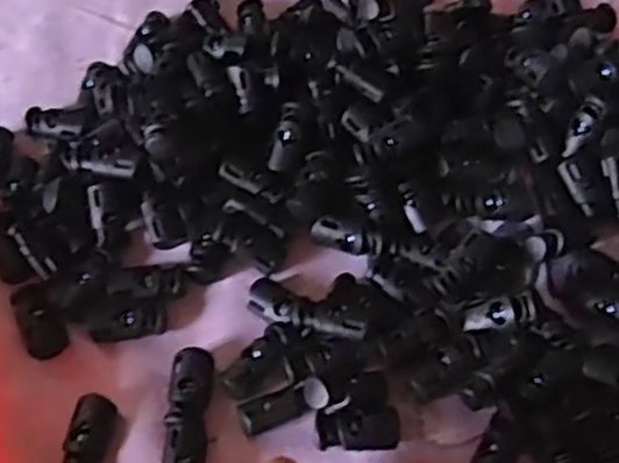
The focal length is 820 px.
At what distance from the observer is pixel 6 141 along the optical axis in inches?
13.35

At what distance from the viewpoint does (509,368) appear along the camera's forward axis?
0.273 meters

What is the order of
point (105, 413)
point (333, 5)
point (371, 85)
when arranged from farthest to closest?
point (333, 5) → point (371, 85) → point (105, 413)

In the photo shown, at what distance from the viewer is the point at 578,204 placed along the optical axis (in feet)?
1.022

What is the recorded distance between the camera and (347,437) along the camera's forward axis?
0.876ft

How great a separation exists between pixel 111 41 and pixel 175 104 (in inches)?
3.34

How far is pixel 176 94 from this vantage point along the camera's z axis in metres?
0.318

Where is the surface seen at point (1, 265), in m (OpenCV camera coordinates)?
(-0.116, 0.013, 0.308)

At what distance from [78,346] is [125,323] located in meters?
0.020

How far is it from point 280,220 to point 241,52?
0.074m

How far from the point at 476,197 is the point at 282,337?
9.4 cm

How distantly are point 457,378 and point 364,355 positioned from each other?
0.032 m

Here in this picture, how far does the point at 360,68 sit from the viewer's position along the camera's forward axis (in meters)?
0.319

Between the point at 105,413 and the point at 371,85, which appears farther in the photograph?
the point at 371,85

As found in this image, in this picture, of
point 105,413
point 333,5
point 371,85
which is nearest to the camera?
point 105,413

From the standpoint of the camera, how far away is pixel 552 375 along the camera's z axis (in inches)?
10.89

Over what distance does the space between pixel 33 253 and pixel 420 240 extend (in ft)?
0.470

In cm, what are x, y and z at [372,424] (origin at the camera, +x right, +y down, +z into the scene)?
(2.1, 6.2, 27.2)

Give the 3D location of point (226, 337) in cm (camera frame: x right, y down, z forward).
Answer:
(-3.0, 3.8, 29.5)

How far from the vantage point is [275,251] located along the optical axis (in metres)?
0.304

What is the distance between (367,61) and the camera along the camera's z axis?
32.1 centimetres

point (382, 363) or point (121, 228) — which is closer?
point (382, 363)

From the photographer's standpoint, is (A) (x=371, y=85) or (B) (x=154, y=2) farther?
(B) (x=154, y=2)
